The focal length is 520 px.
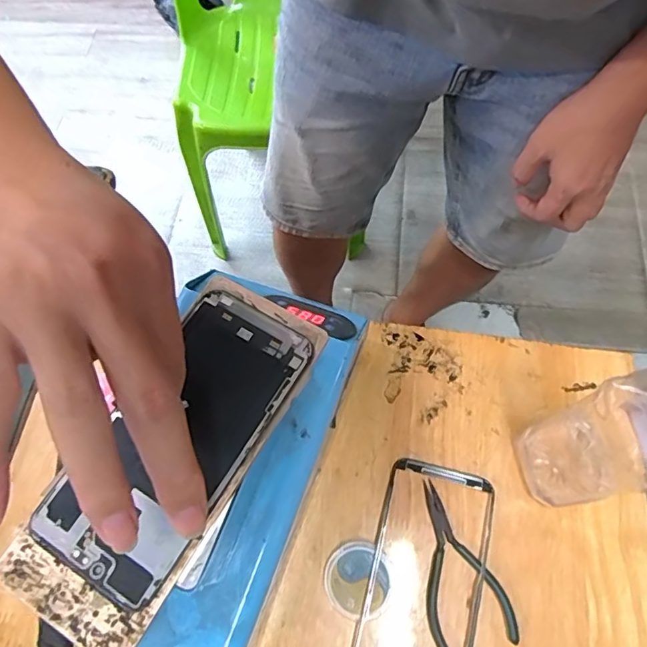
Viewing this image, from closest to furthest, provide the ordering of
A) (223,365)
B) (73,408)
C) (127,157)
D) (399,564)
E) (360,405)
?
1. (73,408)
2. (223,365)
3. (399,564)
4. (360,405)
5. (127,157)

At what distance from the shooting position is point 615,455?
37.3cm

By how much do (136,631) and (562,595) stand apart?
0.28 metres

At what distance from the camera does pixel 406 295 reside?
101.0 centimetres

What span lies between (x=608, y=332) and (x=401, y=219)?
1.825ft

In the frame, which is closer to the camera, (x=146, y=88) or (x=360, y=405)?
(x=360, y=405)

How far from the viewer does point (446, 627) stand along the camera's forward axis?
0.35 m

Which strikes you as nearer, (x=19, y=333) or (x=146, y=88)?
(x=19, y=333)

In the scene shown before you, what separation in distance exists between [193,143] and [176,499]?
0.91m

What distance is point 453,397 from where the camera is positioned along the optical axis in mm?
414

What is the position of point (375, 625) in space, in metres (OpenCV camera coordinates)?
(0.035, 0.202, 0.345)

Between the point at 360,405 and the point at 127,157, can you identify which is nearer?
the point at 360,405

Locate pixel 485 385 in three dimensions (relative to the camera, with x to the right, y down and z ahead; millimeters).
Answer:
(131, 50, 417)

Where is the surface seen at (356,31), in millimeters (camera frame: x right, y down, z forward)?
(31, -274, 485)

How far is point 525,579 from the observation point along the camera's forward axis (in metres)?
0.36

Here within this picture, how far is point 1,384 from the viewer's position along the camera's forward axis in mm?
171

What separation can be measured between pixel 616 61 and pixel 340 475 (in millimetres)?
412

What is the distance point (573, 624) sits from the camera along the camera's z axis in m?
0.35

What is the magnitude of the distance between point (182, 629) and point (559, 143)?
481 millimetres

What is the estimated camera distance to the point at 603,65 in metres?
0.45

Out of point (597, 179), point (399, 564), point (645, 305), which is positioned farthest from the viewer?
point (645, 305)

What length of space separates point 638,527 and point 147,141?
147.8 centimetres

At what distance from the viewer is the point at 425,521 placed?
0.38 m
